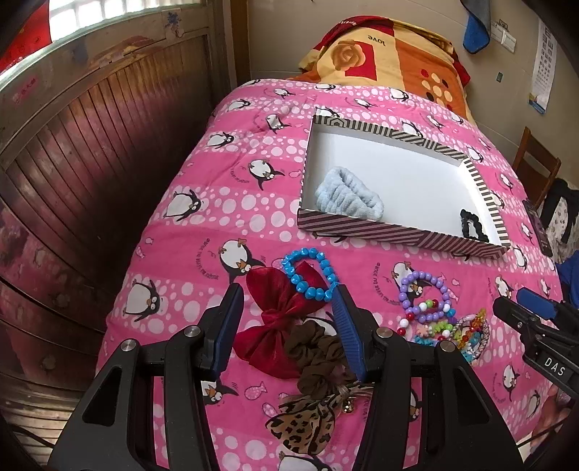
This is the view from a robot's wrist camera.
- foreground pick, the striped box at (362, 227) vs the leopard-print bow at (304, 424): the leopard-print bow
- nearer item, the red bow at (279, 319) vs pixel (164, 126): the red bow at (279, 319)
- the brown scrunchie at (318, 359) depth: 6.2 in
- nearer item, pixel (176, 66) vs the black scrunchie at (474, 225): the black scrunchie at (474, 225)
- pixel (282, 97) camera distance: 16.7 in
